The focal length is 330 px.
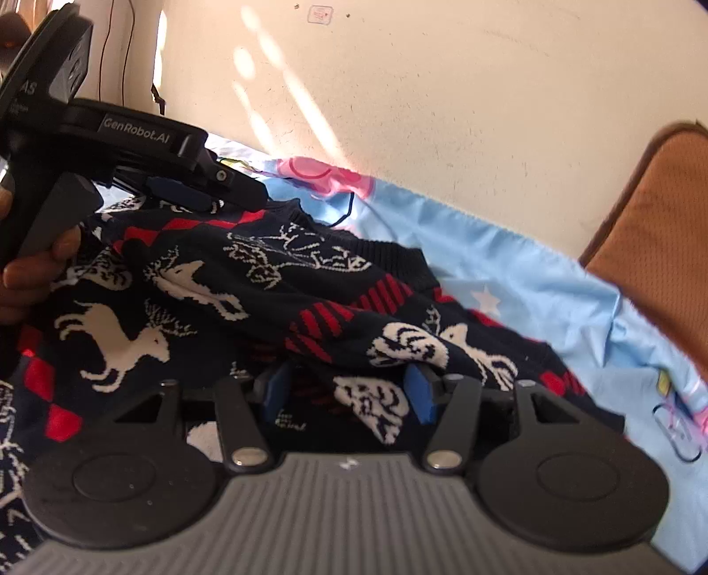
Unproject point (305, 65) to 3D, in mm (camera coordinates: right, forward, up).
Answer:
(-45, 320, 255)

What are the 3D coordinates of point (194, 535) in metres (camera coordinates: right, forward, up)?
(-0.022, 0.035, -0.038)

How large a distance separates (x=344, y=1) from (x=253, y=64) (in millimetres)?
150

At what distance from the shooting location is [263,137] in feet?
1.308

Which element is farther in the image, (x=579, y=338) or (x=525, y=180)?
(x=525, y=180)

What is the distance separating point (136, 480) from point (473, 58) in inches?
13.74

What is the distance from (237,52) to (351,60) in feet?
0.583

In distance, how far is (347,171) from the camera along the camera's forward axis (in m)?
0.346

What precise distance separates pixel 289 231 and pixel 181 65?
0.433 m

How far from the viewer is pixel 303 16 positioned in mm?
285

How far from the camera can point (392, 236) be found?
315 mm

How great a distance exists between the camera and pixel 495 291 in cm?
28.0

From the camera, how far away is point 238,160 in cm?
38.2

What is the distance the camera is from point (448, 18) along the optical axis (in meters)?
0.224

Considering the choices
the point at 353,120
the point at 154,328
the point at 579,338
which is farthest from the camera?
the point at 353,120

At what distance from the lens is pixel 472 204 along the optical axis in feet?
1.017

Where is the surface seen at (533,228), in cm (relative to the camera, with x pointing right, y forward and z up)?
(18.8, 28.6, 5.7)

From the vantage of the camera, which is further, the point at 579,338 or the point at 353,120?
the point at 353,120

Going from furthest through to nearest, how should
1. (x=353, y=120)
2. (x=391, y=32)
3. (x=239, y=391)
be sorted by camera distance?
(x=353, y=120) → (x=391, y=32) → (x=239, y=391)

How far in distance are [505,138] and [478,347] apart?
20.6 cm

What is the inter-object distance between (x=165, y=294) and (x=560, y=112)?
33.8cm

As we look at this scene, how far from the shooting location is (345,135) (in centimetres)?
34.3

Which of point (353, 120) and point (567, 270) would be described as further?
point (353, 120)
